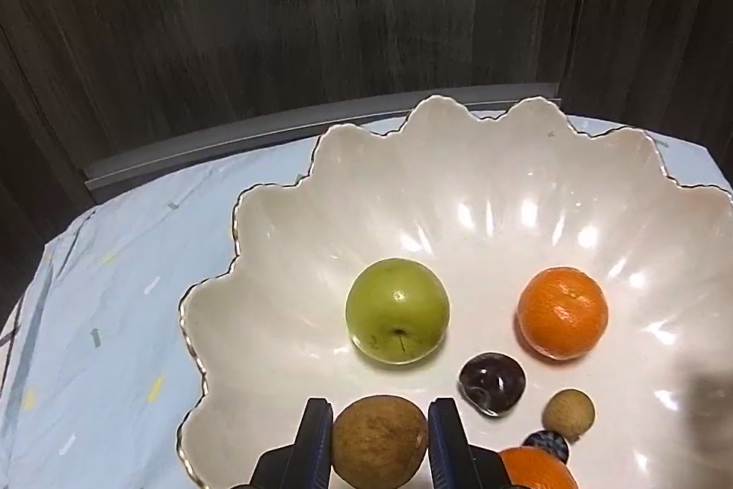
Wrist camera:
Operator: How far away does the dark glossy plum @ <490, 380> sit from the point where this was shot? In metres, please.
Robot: Around 0.197 metres
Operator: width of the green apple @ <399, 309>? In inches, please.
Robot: Around 1.8 inches
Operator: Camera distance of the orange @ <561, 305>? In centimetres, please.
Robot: Around 20.2 centimetres
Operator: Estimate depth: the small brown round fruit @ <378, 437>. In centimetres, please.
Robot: Around 10.9 centimetres
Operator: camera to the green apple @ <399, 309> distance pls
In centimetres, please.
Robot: Around 19.9 centimetres
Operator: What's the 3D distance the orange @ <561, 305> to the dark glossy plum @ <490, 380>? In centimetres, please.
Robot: Around 4.9 centimetres
